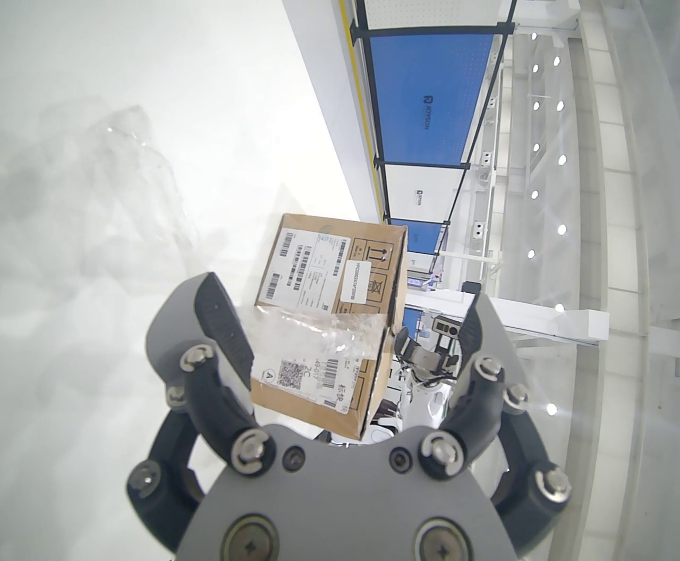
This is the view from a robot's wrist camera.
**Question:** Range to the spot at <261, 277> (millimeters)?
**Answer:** 318 mm

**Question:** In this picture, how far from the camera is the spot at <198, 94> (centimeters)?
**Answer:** 19.0 cm

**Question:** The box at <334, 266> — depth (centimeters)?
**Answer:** 30.4 cm

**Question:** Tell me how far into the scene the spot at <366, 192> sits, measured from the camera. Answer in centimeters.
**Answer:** 317.8 cm

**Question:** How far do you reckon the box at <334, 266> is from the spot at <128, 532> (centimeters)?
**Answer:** 30.7 cm

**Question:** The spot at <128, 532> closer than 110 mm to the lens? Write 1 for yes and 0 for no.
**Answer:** 0

